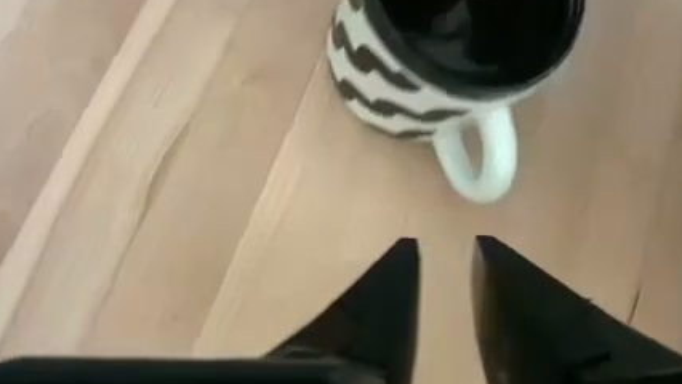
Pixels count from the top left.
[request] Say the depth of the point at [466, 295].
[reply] 29.6 cm.
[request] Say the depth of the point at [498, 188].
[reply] 24.6 cm.
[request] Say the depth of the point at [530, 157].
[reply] 31.3 cm.
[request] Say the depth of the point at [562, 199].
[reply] 31.3 cm.
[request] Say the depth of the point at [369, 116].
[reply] 28.2 cm.
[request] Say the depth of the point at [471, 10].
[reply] 24.7 cm.
